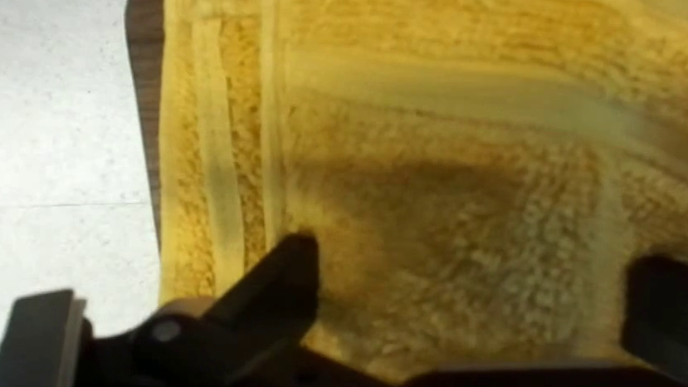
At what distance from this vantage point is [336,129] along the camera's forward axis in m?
0.138

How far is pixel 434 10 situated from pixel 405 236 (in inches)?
2.04

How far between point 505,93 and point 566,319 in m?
0.054

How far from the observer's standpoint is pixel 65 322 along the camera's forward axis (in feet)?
0.333

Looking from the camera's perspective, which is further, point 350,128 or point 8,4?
point 8,4

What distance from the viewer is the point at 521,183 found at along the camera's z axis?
5.28 inches

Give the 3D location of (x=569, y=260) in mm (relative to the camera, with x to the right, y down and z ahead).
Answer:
(51, 15, 136)

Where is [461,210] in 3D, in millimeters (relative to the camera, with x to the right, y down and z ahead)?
(27, 4, 138)

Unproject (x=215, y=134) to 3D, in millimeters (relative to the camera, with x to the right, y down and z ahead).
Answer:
(-30, -14, 142)

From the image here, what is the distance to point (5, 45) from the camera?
88.1 centimetres

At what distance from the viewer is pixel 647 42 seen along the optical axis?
122mm

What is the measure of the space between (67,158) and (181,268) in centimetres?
84.1

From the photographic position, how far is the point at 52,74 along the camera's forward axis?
875 millimetres

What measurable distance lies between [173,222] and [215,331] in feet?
0.171

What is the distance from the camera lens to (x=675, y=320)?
12.3cm

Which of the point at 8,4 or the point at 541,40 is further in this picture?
the point at 8,4

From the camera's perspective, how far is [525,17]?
0.127m

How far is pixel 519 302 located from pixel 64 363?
0.308 ft

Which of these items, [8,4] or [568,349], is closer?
[568,349]

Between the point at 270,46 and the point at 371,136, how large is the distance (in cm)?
3.1

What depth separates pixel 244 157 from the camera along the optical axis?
0.143m
